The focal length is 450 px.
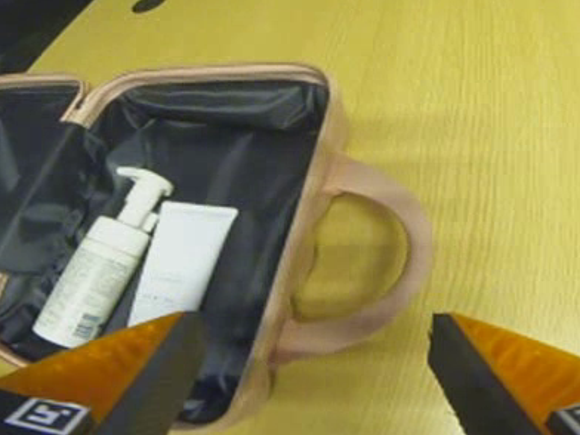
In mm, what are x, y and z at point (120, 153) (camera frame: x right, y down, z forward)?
(-153, -63, 379)

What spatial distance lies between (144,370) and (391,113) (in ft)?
0.99

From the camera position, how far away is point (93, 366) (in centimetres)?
10.9

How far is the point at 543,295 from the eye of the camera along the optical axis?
0.25 m

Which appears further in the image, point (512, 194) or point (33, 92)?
point (33, 92)

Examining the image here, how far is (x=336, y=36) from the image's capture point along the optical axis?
40.5 cm

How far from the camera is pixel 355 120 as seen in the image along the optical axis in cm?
35.4

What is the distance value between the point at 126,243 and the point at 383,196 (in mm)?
195

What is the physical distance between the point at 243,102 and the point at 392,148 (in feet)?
0.41

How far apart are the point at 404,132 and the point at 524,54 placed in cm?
15.3

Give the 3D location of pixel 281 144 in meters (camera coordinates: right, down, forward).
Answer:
(-0.007, -0.067, 0.361)

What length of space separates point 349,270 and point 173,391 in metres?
0.20

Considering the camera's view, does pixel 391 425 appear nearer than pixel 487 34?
Yes

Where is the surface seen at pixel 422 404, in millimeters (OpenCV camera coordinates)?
(78, 131, 240)

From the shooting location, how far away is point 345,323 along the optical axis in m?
0.26

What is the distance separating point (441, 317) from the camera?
0.14 meters

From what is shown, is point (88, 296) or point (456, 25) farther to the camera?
point (456, 25)

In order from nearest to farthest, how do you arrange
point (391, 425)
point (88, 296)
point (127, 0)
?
point (391, 425), point (88, 296), point (127, 0)

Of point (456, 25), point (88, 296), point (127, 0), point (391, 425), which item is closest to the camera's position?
point (391, 425)

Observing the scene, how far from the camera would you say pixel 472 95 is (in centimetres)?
33.4

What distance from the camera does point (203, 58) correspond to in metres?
0.45

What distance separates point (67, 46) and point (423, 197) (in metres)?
0.57

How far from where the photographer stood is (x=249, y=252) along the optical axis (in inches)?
12.92
